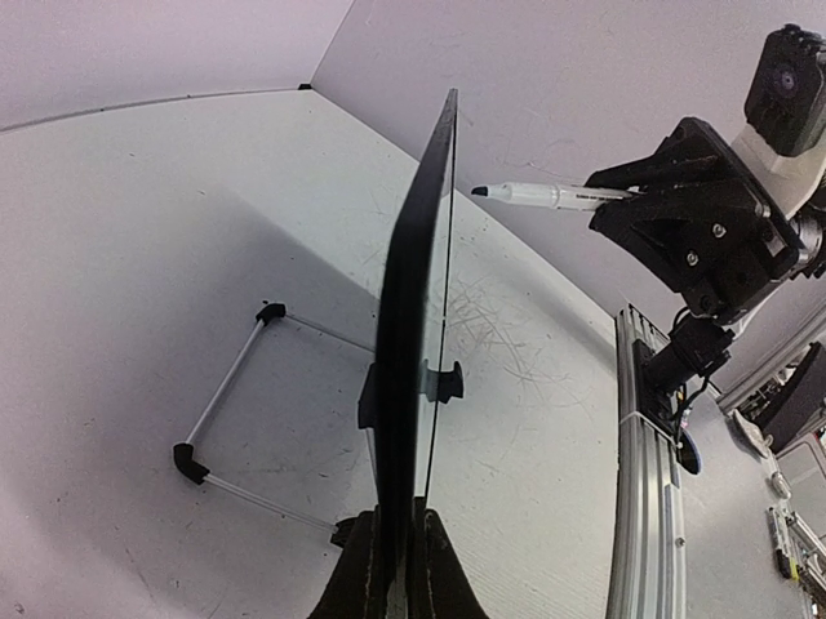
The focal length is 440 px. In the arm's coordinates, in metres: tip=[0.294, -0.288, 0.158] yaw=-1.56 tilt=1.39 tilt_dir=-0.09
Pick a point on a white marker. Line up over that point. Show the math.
White marker: at (551, 196)
Spot straight below the gripper: (258, 617)
Error right in the picture ~ 0.036 m
Error up in the picture ~ 0.111 m
Picture right, in the arm's axes = (cos(yaw), sin(yaw)) = (cos(-1.56), sin(-1.56)) = (0.011, -1.000)
Picture up, in the arm's axes = (-sin(yaw), cos(yaw)) = (1.000, 0.011)
Move = error right * picture right + error up * picture up = 0.036 * (0.011, -1.000) + 0.111 * (1.000, 0.011) = (0.111, -0.035) m
New position = tip + move = (0.294, -0.288) + (0.111, -0.035) = (0.405, -0.323) m
Length of the move = sqrt(0.111**2 + (-0.035)**2) = 0.116 m
Lined up to begin with (within 0.02 m)? 0.116 >= 0.02, so no
